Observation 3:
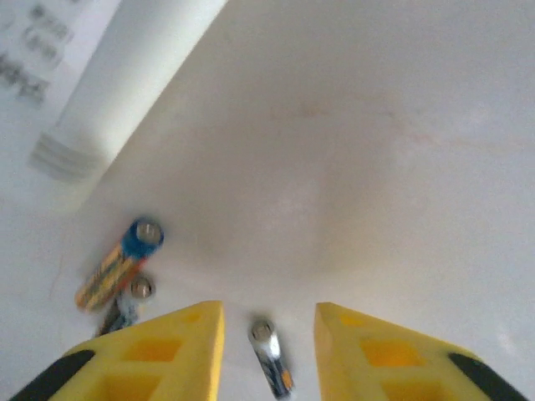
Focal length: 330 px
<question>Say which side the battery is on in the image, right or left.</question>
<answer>left</answer>
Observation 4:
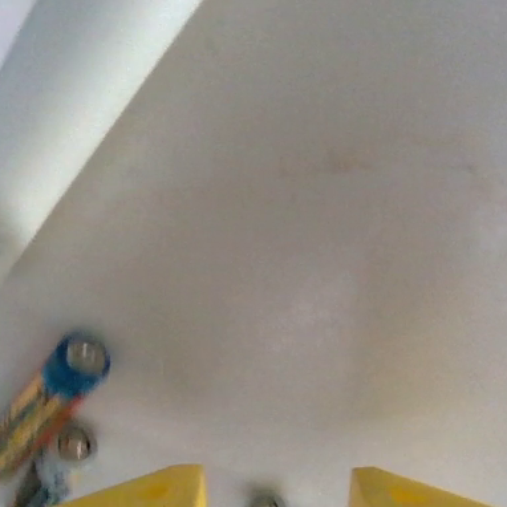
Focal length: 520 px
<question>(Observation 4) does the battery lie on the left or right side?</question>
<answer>left</answer>
